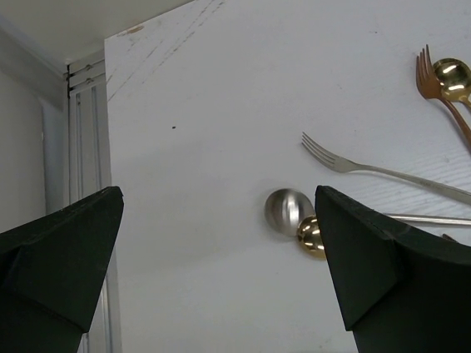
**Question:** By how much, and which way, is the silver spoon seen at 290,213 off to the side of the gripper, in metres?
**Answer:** right 0.066 metres

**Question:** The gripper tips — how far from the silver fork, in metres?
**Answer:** about 0.227 metres

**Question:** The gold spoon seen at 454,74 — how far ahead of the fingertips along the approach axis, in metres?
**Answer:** about 0.187 metres

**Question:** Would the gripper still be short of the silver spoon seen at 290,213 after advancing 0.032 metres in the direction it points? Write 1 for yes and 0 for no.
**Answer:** 1

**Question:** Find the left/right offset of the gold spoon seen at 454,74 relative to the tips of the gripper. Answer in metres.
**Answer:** right 0.234 metres

